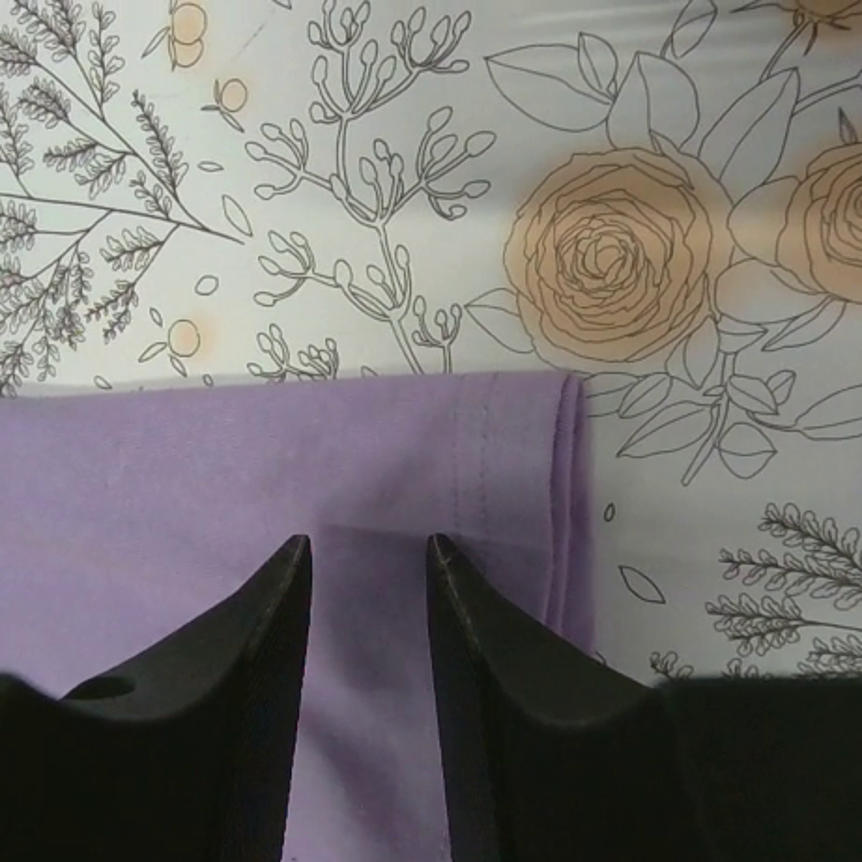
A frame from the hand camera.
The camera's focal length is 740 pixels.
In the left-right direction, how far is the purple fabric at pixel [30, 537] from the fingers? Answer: 9.2 cm left or so.
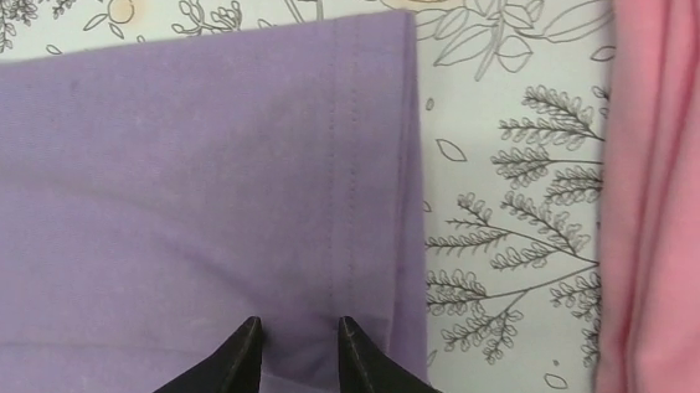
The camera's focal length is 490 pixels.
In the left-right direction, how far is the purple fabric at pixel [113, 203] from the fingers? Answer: 6.3 cm left or so.
